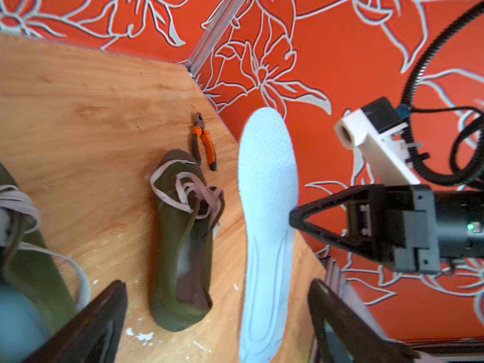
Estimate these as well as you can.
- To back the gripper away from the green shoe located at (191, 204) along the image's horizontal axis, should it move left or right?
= right
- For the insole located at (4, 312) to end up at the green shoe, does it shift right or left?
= right
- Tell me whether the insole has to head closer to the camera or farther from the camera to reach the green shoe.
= farther
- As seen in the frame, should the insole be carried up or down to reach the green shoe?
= up
